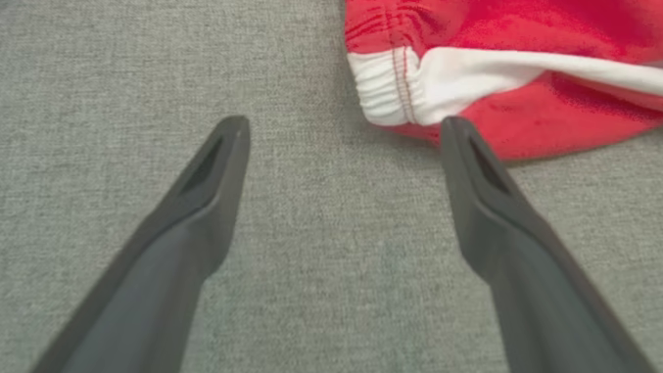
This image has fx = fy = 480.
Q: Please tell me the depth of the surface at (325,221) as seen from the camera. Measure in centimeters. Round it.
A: 15 centimeters.
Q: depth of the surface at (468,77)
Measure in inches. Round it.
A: 6 inches.
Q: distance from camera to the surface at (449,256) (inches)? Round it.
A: 6 inches.
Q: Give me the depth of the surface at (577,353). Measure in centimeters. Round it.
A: 6 centimeters.
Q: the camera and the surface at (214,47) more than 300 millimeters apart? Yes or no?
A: No.
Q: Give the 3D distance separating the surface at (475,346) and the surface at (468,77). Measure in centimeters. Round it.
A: 8 centimeters.
